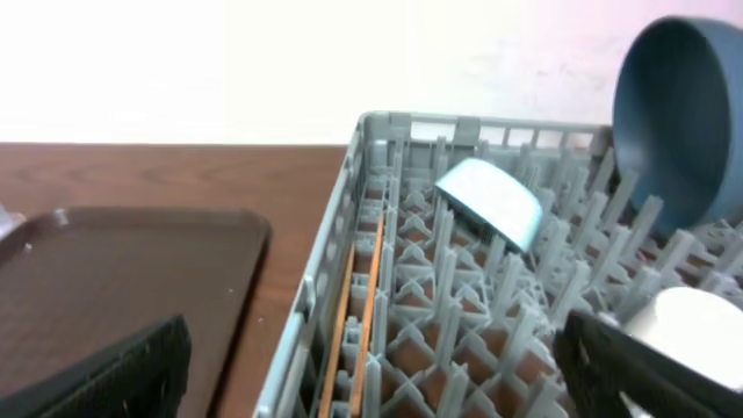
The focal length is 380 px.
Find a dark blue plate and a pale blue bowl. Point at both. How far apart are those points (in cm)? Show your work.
Dark blue plate: pixel (686, 116), depth: about 39.4 cm
Pale blue bowl: pixel (493, 199), depth: about 34.5 cm
Offset in the image plane: about 23.8 cm
Depth offset = 39.4 - 34.5 = 4.9 cm
Total distance = sqrt(offset in the image plane^2 + depth offset^2) = sqrt(23.8^2 + 4.9^2) = 24.3 cm
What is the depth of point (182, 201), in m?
0.515
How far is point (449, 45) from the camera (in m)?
0.548
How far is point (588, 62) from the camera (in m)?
0.560
